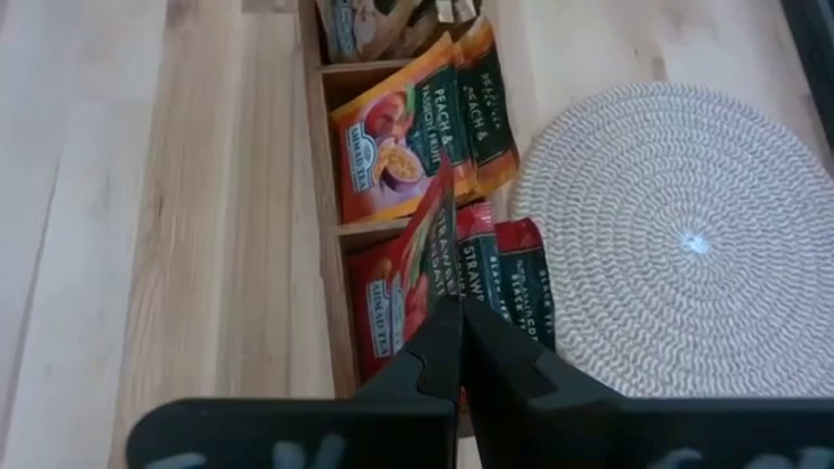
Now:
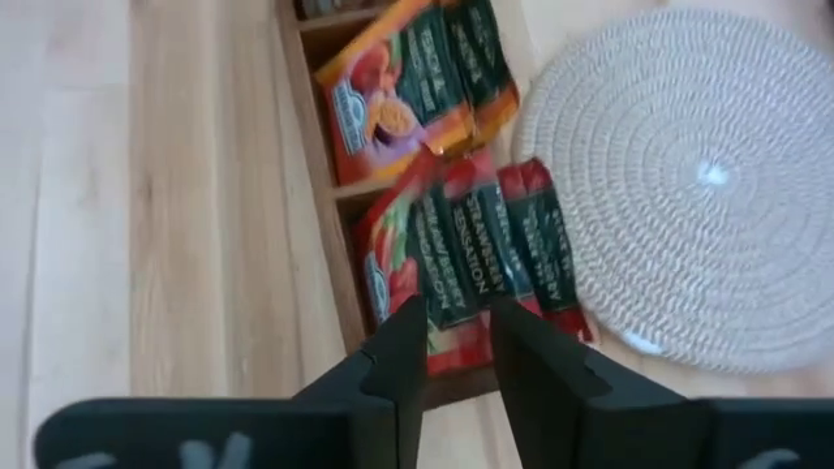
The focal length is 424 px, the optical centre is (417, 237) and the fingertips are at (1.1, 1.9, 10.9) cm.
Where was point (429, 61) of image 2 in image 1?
[439, 117]
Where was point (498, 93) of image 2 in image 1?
[500, 153]
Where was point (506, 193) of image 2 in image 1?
[500, 246]
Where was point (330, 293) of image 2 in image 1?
[323, 320]
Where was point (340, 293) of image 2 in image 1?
[334, 321]
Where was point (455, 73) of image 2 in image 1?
[463, 131]
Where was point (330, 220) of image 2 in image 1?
[332, 254]
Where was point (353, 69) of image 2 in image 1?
[368, 114]
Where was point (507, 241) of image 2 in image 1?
[497, 292]
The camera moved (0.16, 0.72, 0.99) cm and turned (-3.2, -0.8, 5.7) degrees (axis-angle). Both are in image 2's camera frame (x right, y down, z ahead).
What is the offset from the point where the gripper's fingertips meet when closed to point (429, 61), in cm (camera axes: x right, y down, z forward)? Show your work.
Same point in image 1: (439, 117)
Lens distortion: small
Corrected for the turn = (439, 117) rotated by (3.2, 0.8, -5.7) degrees = (432, 89)
Disparity in y = 89 - 61 = 28 px
Pixels from centre = 89 - 237 = -148 px
Depth = (focal length × move down - pixels from centre × move ahead) / disparity = (424 × 0.72 - (-148) × 0.99) / 28 = (305.28 - (-146.52)) / 28 = 451.8 / 28 = 16.1 cm
Right of the camera = (x - centre x) × depth / focal length = (429 - 417) × 16.1 / 424 = 0.5 cm
Down from the camera = (y - centre y) × depth / focal length = (61 - 237) × 16.1 / 424 = -6.7 cm
From the fingertips = (right, down, depth) - fingertips = (0.5, -6.7, 16.1) - (1.1, 1.9, 10.9) = (-0.6, -8.6, 5.2) cm
Is that point where the fingertips would close? no
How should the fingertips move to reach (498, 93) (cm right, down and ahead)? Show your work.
Same point in image 1: (500, 153)
Lens distortion: small
Corrected for the turn = (500, 153) rotated by (3.2, 0.8, -5.7) degrees = (497, 120)
Disparity in y = 120 - 93 = 27 px
Pixels from centre = 120 - 237 = -117 px
Depth = (focal length × move down - pixels from centre × move ahead) / disparity = (424 × 0.72 - (-117) × 0.99) / 27 = (305.28 - (-115.83)) / 27 = 421.11 / 27 = 15.6 cm
Right of the camera = (x - centre x) × depth / focal length = (498 - 417) × 15.6 / 424 = 3.0 cm
Down from the camera = (y - centre y) × depth / focal length = (93 - 237) × 15.6 / 424 = -5.3 cm
From the fingertips = (right, down, depth) - fingertips = (3.0, -5.3, 15.6) - (1.1, 1.9, 10.9) = (1.9, -7.2, 4.7) cm
Is that point where the fingertips would close? no
